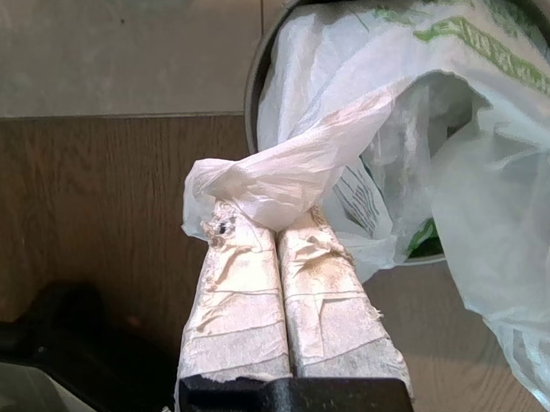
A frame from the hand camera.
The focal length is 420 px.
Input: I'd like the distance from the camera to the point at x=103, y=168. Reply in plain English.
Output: The camera is 699 millimetres from the point at x=103, y=168.
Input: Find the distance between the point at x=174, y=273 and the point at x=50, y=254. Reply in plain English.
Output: Just about 257 millimetres.
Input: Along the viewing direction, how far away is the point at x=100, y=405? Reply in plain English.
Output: The camera is 511 millimetres from the point at x=100, y=405.
